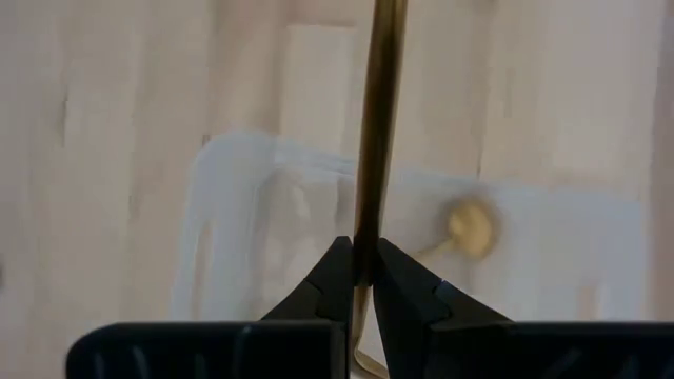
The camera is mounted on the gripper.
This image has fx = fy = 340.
(1) Does pixel [332, 101] sit beyond the 0.15 metres mark from the camera? (yes/no)
Solution: Yes.
(2) Which is further off, pixel [489, 335] or pixel [68, 91]? Tell me briefly.
Solution: For pixel [489, 335] versus pixel [68, 91], the deeper object is pixel [68, 91].
(3) How far is pixel [154, 303] from where the picture was taken? Answer in a sentence.
Solution: The distance from the camera to pixel [154, 303] comes out to 0.227 metres.
(4) What's the distance from my viewpoint to pixel [520, 22]? Answer in a sentence.
Solution: In this image, the depth of pixel [520, 22] is roughly 0.225 metres.
(5) What's the spatial distance between pixel [489, 335] and pixel [154, 303]? Tell me briefly.
Solution: Pixel [489, 335] and pixel [154, 303] are 0.238 metres apart.
(6) Could you work out the distance between pixel [68, 91] and pixel [332, 101]? Answer in a sentence.
Solution: Measured point to point, pixel [68, 91] and pixel [332, 101] are 0.175 metres apart.
